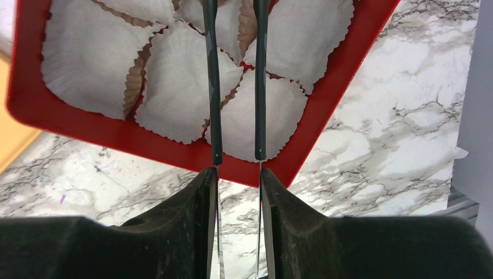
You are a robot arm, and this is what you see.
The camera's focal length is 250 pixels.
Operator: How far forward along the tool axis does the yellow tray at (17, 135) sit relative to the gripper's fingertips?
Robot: approximately 5.6 cm
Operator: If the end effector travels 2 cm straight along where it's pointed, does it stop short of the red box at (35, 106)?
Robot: yes
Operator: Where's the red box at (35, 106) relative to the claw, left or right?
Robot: left
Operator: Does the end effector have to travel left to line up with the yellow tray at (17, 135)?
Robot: yes
